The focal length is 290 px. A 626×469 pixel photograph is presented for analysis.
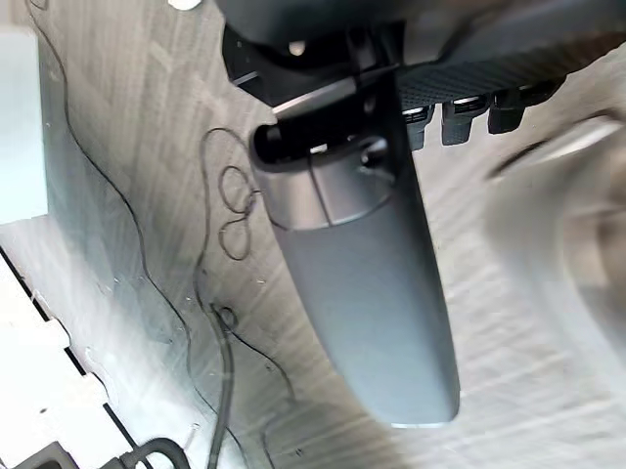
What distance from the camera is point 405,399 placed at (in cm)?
7.0

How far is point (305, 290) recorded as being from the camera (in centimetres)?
6.2

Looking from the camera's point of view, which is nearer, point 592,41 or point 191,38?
point 592,41

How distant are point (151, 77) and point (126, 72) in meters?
0.12

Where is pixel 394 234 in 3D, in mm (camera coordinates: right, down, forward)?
(13, -1, 52)

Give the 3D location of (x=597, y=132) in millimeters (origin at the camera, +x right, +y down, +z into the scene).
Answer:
(303, -115, 318)

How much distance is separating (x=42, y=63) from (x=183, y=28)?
0.79 metres

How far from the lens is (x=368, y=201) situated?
48 mm

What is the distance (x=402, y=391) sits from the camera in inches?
2.68

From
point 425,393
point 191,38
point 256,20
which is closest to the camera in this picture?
point 256,20

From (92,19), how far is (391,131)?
4.043 feet

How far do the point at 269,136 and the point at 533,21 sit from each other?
48 millimetres

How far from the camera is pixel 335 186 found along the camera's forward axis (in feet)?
0.15

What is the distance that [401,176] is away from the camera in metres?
0.05

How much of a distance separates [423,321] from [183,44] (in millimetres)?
868

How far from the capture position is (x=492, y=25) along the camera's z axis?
0.158 ft

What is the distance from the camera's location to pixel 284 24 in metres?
0.04

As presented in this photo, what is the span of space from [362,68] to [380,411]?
0.08 meters

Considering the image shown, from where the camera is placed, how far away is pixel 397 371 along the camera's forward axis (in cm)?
6.5

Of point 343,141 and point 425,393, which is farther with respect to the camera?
point 425,393

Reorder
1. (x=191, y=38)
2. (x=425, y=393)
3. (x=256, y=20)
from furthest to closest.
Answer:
(x=191, y=38), (x=425, y=393), (x=256, y=20)

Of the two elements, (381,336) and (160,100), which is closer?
(381,336)

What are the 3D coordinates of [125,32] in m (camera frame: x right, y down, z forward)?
(-0.526, -0.560, 0.797)
